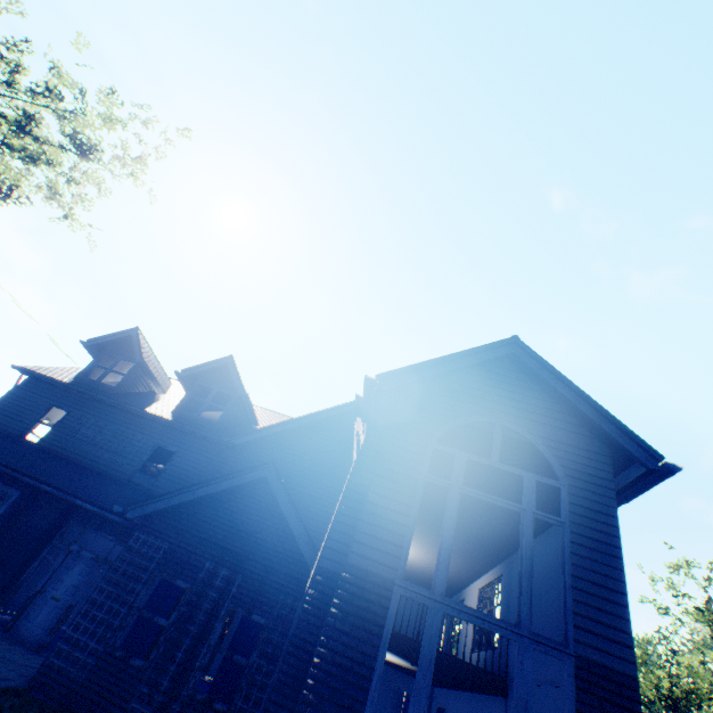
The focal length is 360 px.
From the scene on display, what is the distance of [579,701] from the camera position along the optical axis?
15.5 ft

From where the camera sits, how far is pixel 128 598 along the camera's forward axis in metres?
8.32

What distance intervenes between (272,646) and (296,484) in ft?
16.9

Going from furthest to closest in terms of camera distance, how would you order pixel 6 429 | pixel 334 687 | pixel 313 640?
pixel 6 429
pixel 313 640
pixel 334 687

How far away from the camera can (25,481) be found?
11113 mm

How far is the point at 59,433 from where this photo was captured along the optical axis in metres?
13.7

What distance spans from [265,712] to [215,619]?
332cm

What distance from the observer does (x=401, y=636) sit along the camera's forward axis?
1006 cm

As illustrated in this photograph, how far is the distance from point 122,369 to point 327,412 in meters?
11.1

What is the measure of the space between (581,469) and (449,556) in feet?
10.0

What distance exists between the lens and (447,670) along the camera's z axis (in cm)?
962

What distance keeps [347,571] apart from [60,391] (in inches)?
605

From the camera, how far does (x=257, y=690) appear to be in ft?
24.2

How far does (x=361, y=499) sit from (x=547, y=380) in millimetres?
4495

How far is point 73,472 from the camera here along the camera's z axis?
40.2ft

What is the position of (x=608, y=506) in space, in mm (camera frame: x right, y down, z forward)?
(4371, 2614, 6353)

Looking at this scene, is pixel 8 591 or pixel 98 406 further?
pixel 98 406

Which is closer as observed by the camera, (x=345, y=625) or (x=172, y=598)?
(x=345, y=625)

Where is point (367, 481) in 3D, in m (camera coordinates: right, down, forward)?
(0.23, 2.66, 7.71)

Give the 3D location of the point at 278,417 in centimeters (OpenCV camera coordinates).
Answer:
(-415, 330, 1938)

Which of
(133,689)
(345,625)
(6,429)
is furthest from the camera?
(6,429)

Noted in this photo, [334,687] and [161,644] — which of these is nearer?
[334,687]

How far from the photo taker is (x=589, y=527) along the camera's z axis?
6109 millimetres
